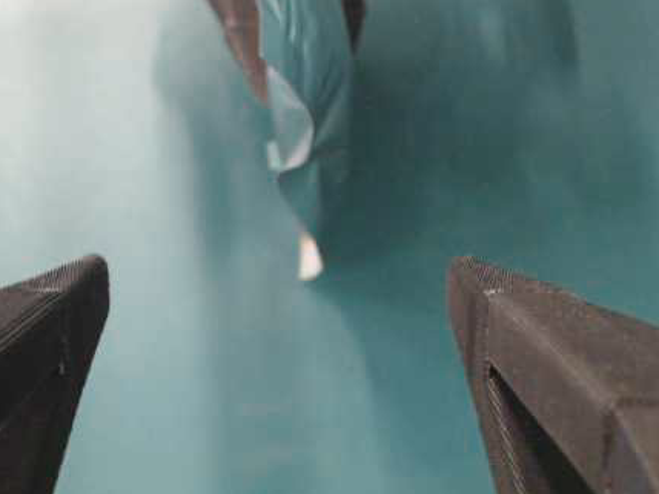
nearer the camera, the surface at (295,144) or the surface at (175,180)	surface at (295,144)
the surface at (578,479)-the surface at (309,467) closer to camera	surface at (578,479)
depth to the surface at (642,456) (inches)	3.3
the surface at (567,368) z distance from camera (inches)	4.0
the surface at (82,172) camera depth (inches)	14.3
